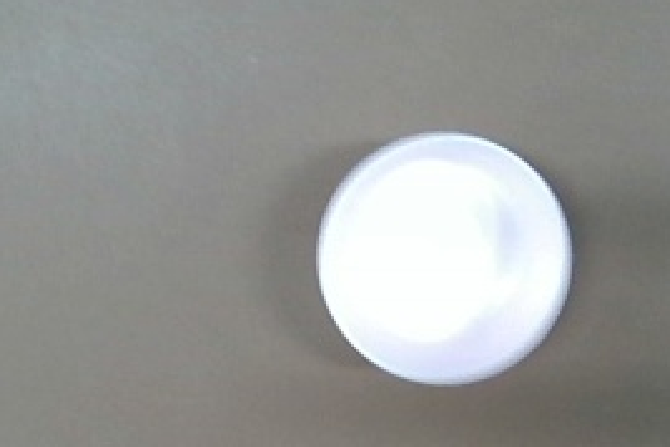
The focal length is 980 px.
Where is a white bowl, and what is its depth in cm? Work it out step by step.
Pixel: (445, 234)
Edges: (317, 258), (570, 258)
Span in the image = 570 - 317 = 253 px
True span ≈ 12.6 cm
Depth = focal length * true span / span in the image = 980 * 12.6 / 253 = 48.8 cm
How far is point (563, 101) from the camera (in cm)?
49.7
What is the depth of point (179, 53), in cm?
49.3
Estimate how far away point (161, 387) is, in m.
0.534
